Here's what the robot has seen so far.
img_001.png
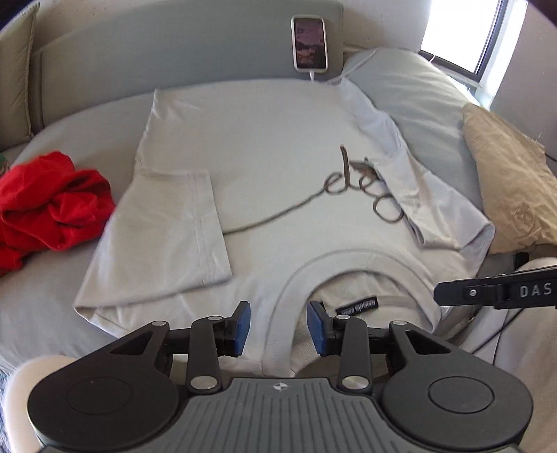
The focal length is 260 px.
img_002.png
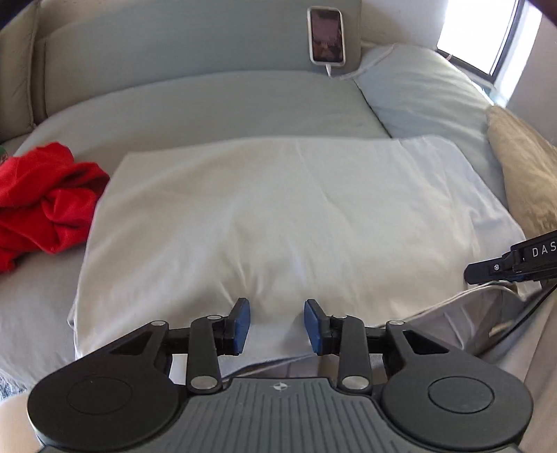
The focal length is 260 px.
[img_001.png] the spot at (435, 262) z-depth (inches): 9.0
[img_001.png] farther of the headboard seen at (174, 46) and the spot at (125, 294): headboard seen at (174, 46)
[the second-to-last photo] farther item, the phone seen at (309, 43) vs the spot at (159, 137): phone seen at (309, 43)
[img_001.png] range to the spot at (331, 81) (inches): 21.0
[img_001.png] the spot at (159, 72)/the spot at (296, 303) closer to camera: spot at (296, 303)
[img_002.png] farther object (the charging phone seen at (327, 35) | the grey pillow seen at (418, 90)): charging phone
